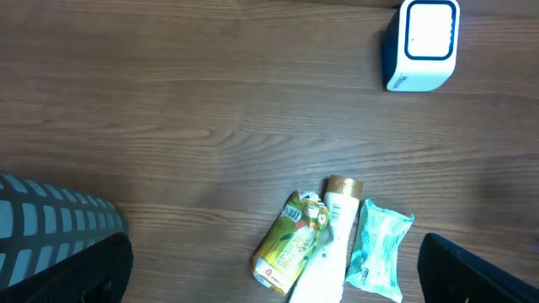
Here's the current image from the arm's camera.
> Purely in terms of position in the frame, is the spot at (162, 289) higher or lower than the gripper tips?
Lower
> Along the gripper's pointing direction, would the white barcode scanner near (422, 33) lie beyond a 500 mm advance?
No
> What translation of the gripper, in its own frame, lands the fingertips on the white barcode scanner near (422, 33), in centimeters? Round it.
right 22, then up 5, then forward 36
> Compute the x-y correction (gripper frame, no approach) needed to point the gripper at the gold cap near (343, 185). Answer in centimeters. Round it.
right 10, then down 13
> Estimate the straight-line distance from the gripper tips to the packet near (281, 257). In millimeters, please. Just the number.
283
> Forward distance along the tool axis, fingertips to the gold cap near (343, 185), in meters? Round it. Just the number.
0.25
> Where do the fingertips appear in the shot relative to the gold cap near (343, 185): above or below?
Below
